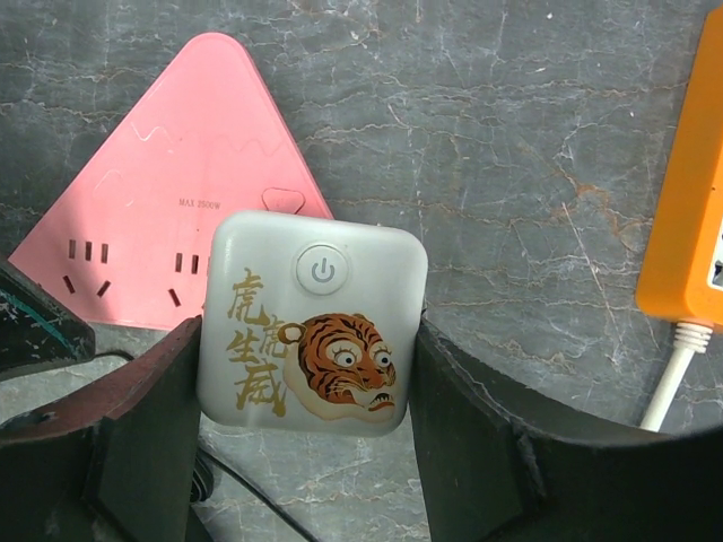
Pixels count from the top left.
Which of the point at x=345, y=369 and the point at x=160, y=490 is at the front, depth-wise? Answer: the point at x=160, y=490
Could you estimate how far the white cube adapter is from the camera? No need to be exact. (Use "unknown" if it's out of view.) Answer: It's 12 centimetres away.
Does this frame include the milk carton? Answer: No.
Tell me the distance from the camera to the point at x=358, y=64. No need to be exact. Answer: 23 centimetres from the camera.
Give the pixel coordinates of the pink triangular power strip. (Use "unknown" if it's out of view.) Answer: x=165, y=208
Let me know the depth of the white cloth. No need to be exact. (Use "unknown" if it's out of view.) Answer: unknown
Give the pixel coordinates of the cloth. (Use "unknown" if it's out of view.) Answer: unknown
